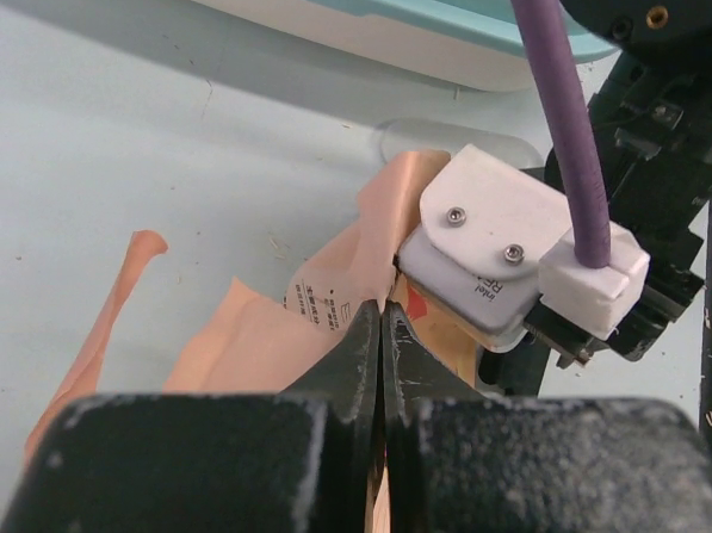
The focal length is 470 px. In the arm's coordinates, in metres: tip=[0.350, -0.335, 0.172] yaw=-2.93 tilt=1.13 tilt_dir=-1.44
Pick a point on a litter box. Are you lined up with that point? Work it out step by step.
Litter box: at (435, 19)
Where the gripper would land, going straight down: (379, 305)
Offset right in the image ~ 0.041 m
Offset up in the image ~ 0.167 m
Image right, in the arm's axes = (cos(yaw), sin(yaw)) = (cos(-2.93), sin(-2.93)) = (-0.978, -0.210)
Image up, in the arm's axes = (-sin(yaw), cos(yaw)) = (0.210, -0.978)
Move = offset right * image right + offset up * image up = 0.041 * (-0.978, -0.210) + 0.167 * (0.210, -0.978) = (-0.005, -0.172) m
New position = tip + move = (0.350, -0.335) + (-0.005, -0.172) = (0.345, -0.507) m
Length of the move = sqrt((-0.005)**2 + (-0.172)**2) = 0.172 m
Lined up (within 0.02 m)? 0.172 >= 0.02, so no
